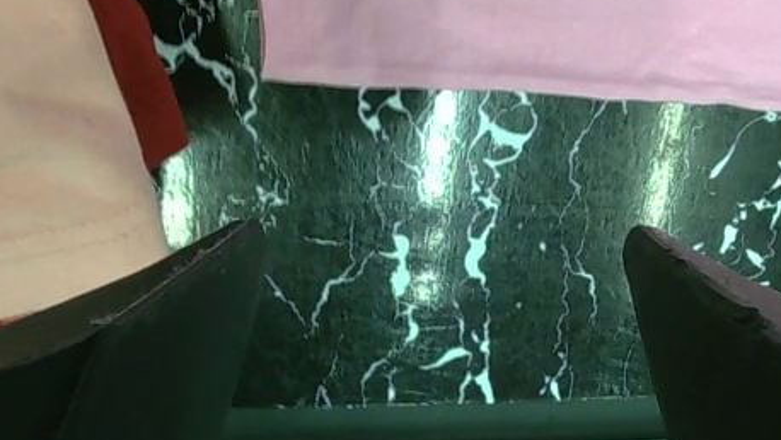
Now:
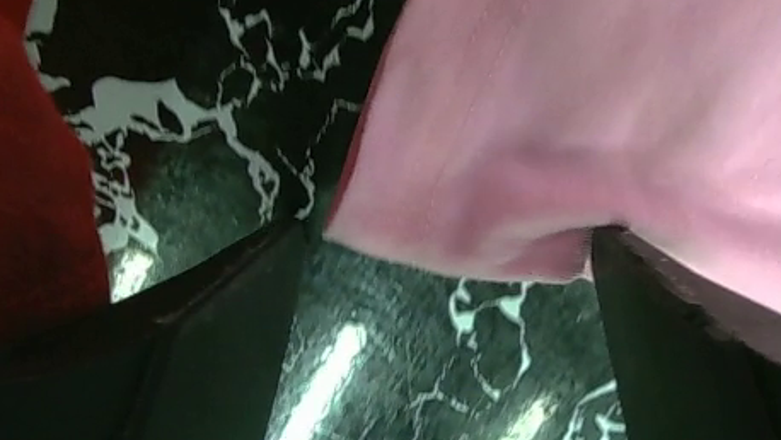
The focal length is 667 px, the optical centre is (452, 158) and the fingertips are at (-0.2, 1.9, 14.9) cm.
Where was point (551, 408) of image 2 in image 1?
[453, 164]
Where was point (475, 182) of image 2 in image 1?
[335, 23]
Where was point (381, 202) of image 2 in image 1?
[287, 49]
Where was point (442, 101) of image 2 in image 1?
out of view
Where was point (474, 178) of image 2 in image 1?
[334, 21]
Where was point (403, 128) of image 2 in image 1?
[283, 8]
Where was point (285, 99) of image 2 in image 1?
[218, 23]
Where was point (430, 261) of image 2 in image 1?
[330, 78]
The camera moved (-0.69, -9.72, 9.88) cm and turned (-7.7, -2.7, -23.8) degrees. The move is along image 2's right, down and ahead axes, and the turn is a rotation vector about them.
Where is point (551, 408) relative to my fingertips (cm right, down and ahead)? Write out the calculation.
In image 1: (453, 164)
Lens distortion: small
Corrected for the turn = (453, 164) rotated by (7.7, 2.7, 23.8) degrees = (500, 83)
Shift in y = 83 - 408 = -325 px
Pixels from centre = 83 - 158 = -75 px
Depth = (focal length * move down - pixels from centre * move ahead) / shift = (667 * (-9.72) - (-75) * 9.88) / (-325) = (-6483.24 - (-741)) / (-325) = -5742.24 / (-325) = 17.7 cm
Right of the camera = (x - centre x) * depth / focal length = (551 - 452) * 17.7 / 667 = 2.6 cm
Down from the camera = (y - centre y) * depth / focal length = (408 - 158) * 17.7 / 667 = 6.6 cm
From the fingertips = (right, down, depth) - fingertips = (2.6, 6.6, 17.7) - (-0.2, 1.9, 14.9) = (2.8, 4.7, 2.8) cm
Between the fingers? no
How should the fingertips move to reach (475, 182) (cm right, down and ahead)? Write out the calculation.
In image 1: (335, 23)
Lens distortion: small
Corrected for the turn = (335, 23) rotated by (7.7, 2.7, 23.8) degrees = (448, -101)
Shift in y = -101 - 182 = -283 px
Pixels from centre = -101 - 158 = -259 px
Depth = (focal length * move down - pixels from centre * move ahead) / shift = (667 * (-9.72) - (-259) * 9.88) / (-283) = (-6483.24 - (-2558.92)) / (-283) = -3924.32 / (-283) = 13.9 cm
Right of the camera = (x - centre x) * depth / focal length = (475 - 452) * 13.9 / 667 = 0.5 cm
Down from the camera = (y - centre y) * depth / focal length = (182 - 158) * 13.9 / 667 = 0.5 cm
From the fingertips = (right, down, depth) - fingertips = (0.5, 0.5, 13.9) - (-0.2, 1.9, 14.9) = (0.7, -1.4, -1.0) cm
Between the fingers? maybe
